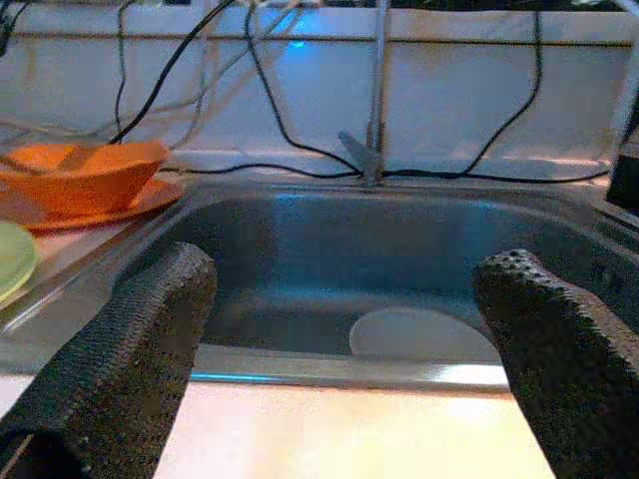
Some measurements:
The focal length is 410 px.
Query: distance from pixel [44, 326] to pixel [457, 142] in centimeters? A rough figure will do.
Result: 56 cm
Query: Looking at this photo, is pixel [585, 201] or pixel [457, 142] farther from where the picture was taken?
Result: pixel [457, 142]
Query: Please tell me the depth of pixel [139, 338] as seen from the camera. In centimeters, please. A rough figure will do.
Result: 6 cm
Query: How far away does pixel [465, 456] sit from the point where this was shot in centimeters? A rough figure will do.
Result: 16 cm
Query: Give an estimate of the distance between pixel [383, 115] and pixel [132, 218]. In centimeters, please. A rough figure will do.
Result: 37 cm
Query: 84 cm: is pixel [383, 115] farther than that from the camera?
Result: no
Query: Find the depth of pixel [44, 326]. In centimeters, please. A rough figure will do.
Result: 24 cm
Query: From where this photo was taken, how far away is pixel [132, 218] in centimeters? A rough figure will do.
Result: 42 cm
